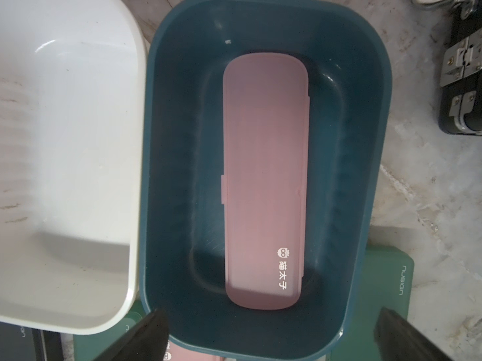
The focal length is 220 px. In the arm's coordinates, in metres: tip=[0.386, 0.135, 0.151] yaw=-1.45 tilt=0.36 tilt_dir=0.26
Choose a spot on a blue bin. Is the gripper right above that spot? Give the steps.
Blue bin: pixel (375, 170)
Going straight down, the gripper lands at: (280, 243)
Gap right in the picture: about 0.066 m
Gap up in the picture: about 0.062 m
Picture right, in the arm's axes = (cos(yaw), sin(yaw)) = (cos(-1.45), sin(-1.45)) = (0.121, -0.993)
Picture up, in the arm's axes = (-sin(yaw), cos(yaw)) = (0.993, 0.121)
Move = gap right * picture right + gap up * picture up = 0.066 * (0.121, -0.993) + 0.062 * (0.993, 0.121) = (0.070, -0.058) m
Goal = tip + move = (0.386, 0.135) + (0.070, -0.058) = (0.456, 0.077) m
Length of the move = sqrt(0.070^2 + (-0.058)^2) = 0.091 m
Lined up (within 0.02 m)? 0.091 >= 0.02, so no
